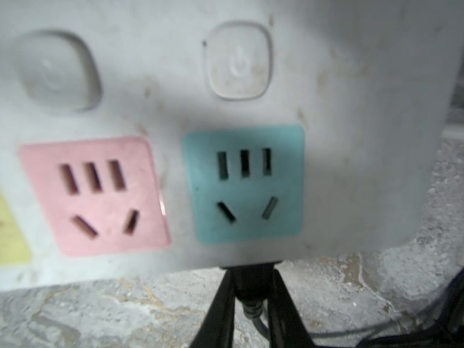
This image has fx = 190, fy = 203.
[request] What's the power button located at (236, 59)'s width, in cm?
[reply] That'd be about 1.8 centimeters.
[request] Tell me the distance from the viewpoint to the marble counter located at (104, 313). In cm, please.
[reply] I'd estimate 10.6 centimeters.
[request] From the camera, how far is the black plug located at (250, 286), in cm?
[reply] About 7.8 centimeters from the camera.
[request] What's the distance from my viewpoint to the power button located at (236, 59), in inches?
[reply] Approximately 2.0 inches.
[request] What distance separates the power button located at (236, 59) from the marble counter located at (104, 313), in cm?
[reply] Roughly 13.8 centimeters.
